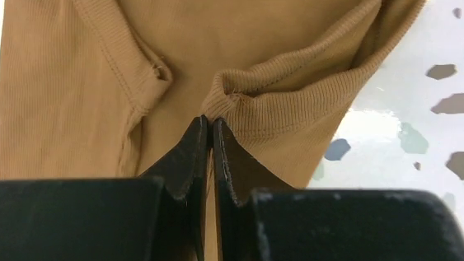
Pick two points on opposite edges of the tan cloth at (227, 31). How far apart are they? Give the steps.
Real span ≈ 21.2 cm
Opposite edges: (3, 26), (402, 35)
Span in the image = √((402 − 3)² + (35 − 26)²) = 399 px
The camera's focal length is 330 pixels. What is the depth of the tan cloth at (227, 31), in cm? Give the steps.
Distance from the camera = focal length × real span ÷ span in the image = 330 × 21.2 ÷ 399 = 17.5 cm
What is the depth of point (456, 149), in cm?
18.0
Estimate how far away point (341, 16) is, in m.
0.167
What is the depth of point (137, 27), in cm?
17.8
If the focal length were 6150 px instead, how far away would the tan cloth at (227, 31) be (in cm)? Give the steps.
Distance from the camera = focal length × real span ÷ span in the image = 6150 × 21.2 ÷ 399 = 326.8 cm
